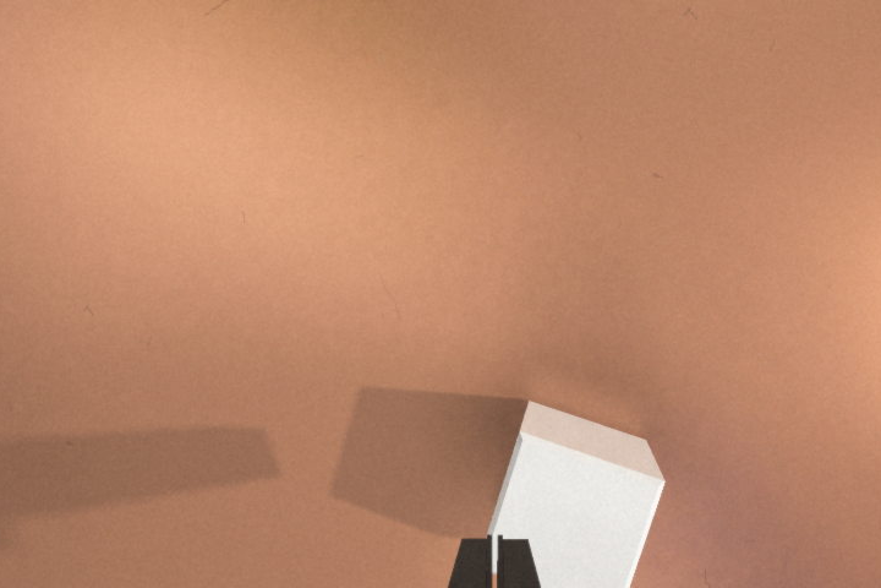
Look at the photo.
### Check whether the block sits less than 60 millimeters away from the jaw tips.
yes

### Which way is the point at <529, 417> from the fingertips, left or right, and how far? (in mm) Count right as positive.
8

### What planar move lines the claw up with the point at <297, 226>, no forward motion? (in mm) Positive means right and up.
-58, 52

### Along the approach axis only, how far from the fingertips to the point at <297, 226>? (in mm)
73

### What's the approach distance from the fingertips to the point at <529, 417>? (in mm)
36

